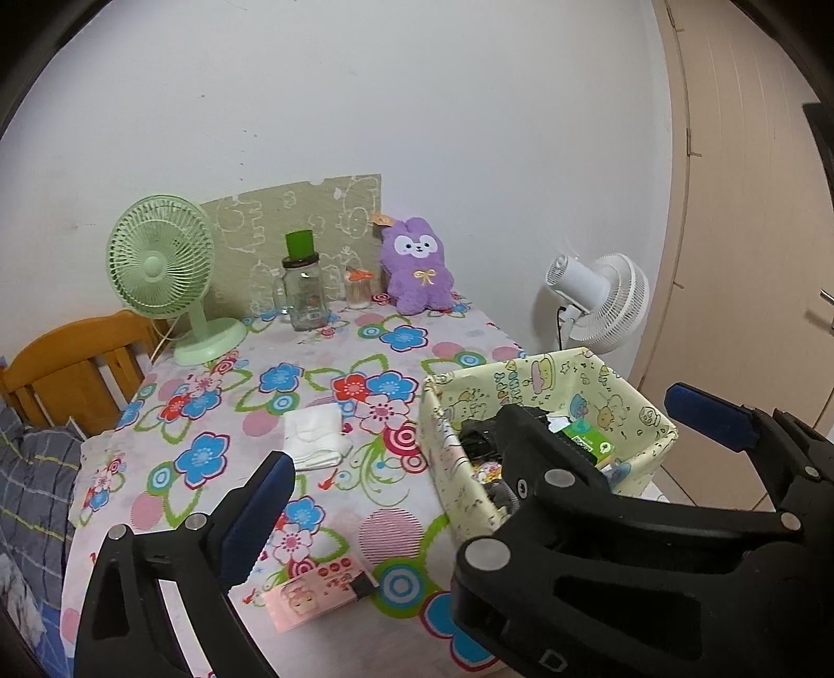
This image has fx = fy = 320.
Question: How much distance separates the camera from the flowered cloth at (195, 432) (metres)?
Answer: Close to 0.354 m.

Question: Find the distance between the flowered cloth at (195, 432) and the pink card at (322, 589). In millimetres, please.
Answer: That's roughly 291 mm.

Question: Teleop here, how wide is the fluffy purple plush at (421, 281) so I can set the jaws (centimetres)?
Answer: Something like 11.8 cm.

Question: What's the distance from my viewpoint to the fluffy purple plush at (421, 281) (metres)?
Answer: The depth is 0.613 m.

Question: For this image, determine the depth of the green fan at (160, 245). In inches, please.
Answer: The camera is 13.5 in from the green fan at (160, 245).

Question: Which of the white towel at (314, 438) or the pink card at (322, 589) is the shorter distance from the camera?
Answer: The pink card is the nearer one.

